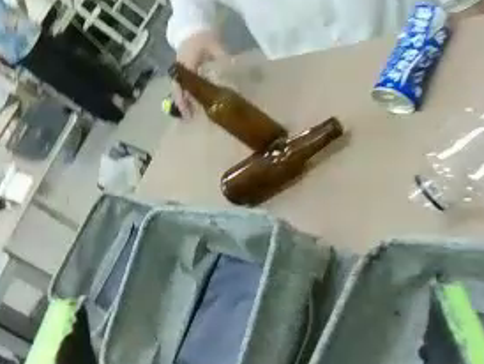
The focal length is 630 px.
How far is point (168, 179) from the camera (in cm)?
114.9
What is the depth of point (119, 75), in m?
5.475
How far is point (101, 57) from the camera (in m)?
5.613
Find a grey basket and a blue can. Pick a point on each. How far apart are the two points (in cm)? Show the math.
Grey basket: pixel (212, 327), depth ≈ 76.3 cm
Blue can: pixel (419, 48), depth ≈ 70.1 cm
Gap across the image ≈ 41.7 cm
Depth gap = 76.3 - 70.1 = 6.2 cm
Distance = √(gap across the image² + depth gap²) = √(41.7² + 6.2²) = 42.2 cm
